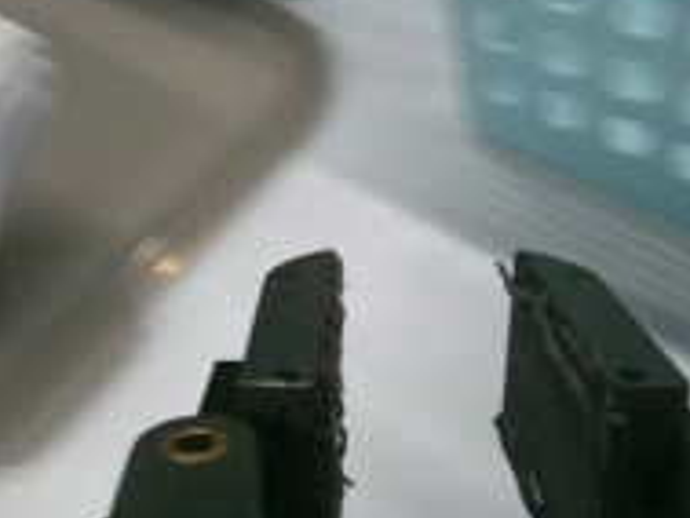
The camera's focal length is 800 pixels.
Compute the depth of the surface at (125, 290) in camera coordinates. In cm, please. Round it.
19 centimetres.
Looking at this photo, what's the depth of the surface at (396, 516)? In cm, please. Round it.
14 centimetres.
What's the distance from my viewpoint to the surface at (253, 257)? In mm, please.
187 millimetres.
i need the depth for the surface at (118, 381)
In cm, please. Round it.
17 centimetres.
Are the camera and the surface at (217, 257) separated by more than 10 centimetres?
Yep.
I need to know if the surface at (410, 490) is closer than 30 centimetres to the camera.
Yep.
